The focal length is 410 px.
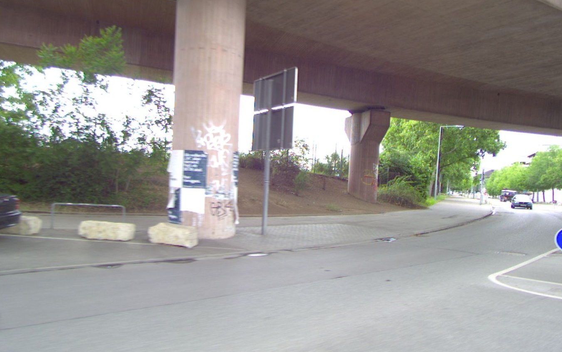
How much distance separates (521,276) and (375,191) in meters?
23.9

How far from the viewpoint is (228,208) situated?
11491 mm

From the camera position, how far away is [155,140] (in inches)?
749

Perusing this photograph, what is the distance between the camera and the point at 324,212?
19053 millimetres

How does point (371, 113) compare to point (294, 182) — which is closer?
point (294, 182)

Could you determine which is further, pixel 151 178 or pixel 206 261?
pixel 151 178

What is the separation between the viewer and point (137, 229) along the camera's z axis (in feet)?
37.5

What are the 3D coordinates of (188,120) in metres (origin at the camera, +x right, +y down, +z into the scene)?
(-2.54, -1.44, 11.04)

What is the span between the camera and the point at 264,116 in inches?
497

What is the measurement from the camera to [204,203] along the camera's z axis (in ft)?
36.2

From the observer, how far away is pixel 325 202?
22648 mm

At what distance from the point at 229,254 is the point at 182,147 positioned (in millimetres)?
3483

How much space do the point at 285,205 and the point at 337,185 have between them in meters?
10.4

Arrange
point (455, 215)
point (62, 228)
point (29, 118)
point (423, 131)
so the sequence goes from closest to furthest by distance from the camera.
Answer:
point (62, 228), point (29, 118), point (455, 215), point (423, 131)

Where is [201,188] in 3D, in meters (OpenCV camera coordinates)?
(-2.18, 0.33, 11.01)

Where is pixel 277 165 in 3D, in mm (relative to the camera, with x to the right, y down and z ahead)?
(-304, -677, 28381)

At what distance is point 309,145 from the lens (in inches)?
1229

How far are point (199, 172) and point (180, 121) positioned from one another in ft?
4.69

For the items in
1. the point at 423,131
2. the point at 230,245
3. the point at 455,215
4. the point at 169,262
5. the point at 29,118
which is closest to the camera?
the point at 169,262

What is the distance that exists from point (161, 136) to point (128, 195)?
13.3 feet

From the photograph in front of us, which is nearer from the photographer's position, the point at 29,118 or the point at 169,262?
the point at 169,262

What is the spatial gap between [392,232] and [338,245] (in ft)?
13.8

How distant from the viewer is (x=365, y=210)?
22213 mm
